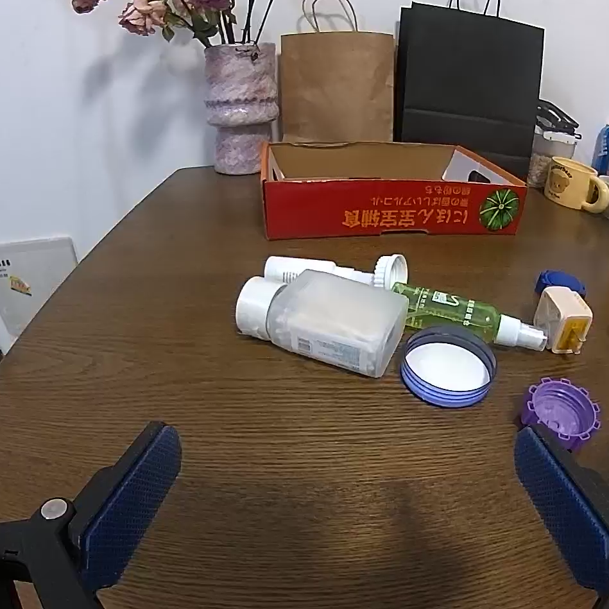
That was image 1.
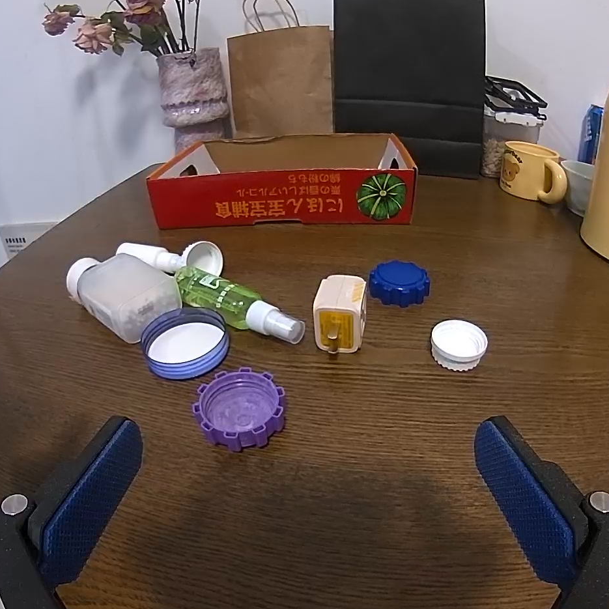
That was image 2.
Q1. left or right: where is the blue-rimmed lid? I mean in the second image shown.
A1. left

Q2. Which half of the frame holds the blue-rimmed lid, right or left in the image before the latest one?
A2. right

